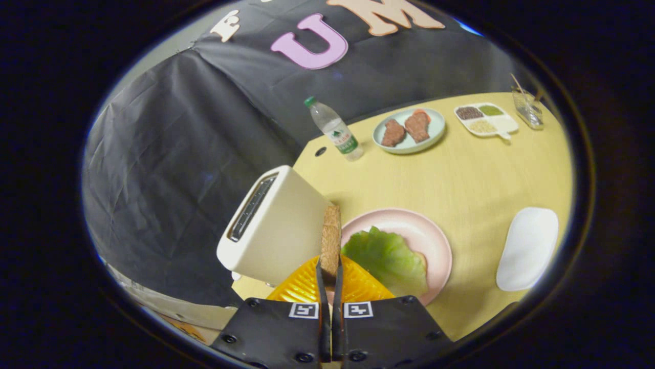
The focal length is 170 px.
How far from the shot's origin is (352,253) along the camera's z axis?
0.240 meters

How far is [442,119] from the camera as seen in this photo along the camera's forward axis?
12.32 inches

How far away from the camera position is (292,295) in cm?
7.7

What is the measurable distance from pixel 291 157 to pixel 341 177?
0.548 metres

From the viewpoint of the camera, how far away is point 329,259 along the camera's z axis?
116 millimetres

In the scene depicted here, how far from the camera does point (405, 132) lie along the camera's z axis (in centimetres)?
39.0

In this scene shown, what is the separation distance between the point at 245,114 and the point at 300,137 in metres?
0.334

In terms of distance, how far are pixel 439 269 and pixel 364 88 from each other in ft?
2.253

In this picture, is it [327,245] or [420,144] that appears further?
[420,144]

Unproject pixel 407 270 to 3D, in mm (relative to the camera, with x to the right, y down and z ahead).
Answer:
(97, 116, 177)

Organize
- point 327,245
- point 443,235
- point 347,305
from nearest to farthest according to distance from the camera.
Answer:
point 347,305
point 327,245
point 443,235

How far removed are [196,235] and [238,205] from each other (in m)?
0.276

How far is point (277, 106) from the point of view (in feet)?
2.298

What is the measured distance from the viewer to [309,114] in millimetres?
722

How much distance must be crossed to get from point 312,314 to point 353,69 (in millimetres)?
716

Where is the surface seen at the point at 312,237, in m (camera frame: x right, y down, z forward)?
(-0.034, 0.093, 0.282)

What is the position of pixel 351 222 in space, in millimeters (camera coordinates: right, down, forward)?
(34, 63, 285)

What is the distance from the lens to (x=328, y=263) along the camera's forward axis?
114 mm

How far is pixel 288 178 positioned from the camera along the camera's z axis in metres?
0.266

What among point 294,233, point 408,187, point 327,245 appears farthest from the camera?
point 408,187

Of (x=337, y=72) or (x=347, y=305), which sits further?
(x=337, y=72)

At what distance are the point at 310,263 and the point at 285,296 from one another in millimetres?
46
